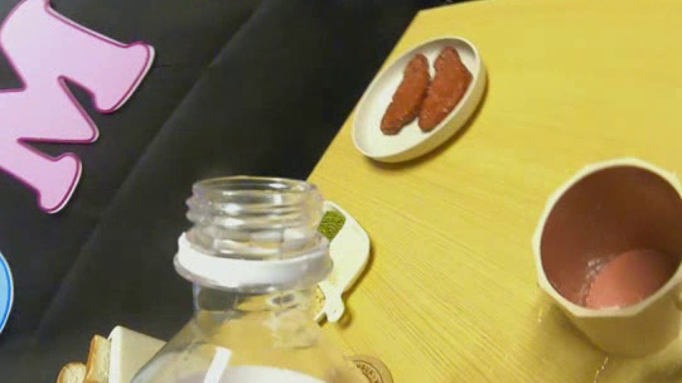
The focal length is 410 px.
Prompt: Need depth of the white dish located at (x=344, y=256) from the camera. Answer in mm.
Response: About 449 millimeters.

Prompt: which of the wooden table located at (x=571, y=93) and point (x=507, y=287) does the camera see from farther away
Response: The wooden table located at (x=571, y=93).

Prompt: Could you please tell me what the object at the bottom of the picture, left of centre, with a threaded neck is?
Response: It is a clear plastic bottle with no cap on.

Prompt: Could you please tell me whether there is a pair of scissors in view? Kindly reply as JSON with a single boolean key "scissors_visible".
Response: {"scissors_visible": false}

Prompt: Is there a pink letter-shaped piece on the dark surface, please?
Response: Yes, there is a pink letter-shaped piece on the dark surface.

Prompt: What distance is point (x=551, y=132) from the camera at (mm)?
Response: About 342 millimeters.

